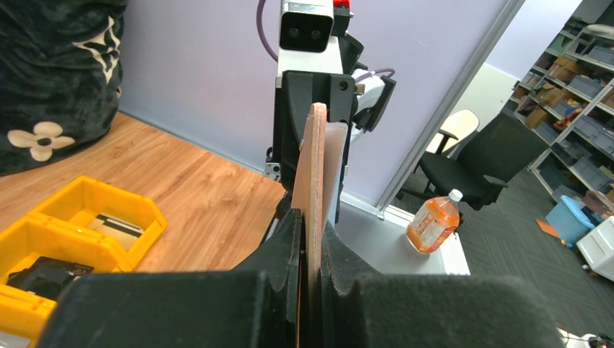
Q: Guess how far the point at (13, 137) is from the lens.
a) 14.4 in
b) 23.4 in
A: b)
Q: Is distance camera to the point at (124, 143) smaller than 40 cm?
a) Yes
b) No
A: b)
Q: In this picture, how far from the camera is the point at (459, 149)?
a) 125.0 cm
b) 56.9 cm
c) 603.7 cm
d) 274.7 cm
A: d)
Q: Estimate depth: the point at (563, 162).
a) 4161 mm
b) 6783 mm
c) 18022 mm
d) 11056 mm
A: a)
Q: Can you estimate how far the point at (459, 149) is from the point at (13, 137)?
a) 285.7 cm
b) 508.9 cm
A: a)
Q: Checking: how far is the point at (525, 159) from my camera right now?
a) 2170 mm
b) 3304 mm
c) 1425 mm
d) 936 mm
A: a)
